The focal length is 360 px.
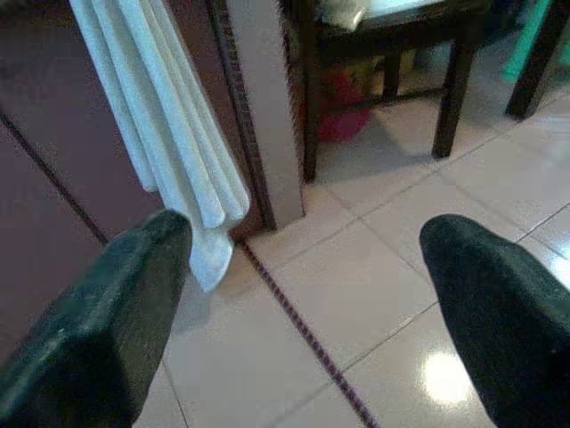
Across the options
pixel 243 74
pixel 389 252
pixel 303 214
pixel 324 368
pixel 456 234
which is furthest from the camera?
pixel 303 214

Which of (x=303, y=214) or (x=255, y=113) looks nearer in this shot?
(x=255, y=113)

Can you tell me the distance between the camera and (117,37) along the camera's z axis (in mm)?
439

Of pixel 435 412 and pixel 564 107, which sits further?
pixel 564 107

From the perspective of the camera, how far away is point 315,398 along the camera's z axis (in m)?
0.717

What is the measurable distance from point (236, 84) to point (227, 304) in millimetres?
513

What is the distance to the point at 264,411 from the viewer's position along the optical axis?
717 mm

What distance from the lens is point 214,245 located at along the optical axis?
750 mm

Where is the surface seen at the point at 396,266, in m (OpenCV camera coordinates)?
(0.275, 0.136, 0.864)

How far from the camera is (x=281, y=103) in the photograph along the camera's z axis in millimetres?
738

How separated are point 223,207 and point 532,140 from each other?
94.7cm

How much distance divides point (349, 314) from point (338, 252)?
16.3cm

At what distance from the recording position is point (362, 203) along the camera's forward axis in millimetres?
1003

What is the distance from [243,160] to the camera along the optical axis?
0.818 m

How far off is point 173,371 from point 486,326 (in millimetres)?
848

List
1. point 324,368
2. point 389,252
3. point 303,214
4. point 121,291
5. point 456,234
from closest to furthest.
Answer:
point 121,291 < point 456,234 < point 324,368 < point 389,252 < point 303,214

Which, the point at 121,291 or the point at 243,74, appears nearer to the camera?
the point at 121,291

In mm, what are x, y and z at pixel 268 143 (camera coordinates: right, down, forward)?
(-32, -146, 786)

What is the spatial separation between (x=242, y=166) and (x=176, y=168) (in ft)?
0.859

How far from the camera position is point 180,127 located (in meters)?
0.531

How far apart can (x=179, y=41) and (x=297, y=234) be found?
23.42 inches

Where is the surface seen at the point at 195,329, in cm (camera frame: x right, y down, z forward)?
(-20.8, 28.4, 85.2)

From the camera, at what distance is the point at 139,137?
54.6 cm
